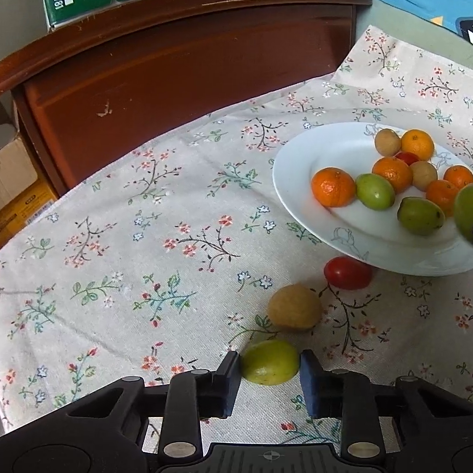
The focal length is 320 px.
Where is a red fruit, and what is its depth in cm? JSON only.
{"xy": [346, 273], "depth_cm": 18.8}
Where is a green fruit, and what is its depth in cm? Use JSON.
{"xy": [271, 361], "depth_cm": 14.7}
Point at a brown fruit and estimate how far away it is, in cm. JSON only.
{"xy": [294, 308], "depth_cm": 16.7}
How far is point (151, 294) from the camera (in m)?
0.20
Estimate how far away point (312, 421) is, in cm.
15.0
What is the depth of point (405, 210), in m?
0.20
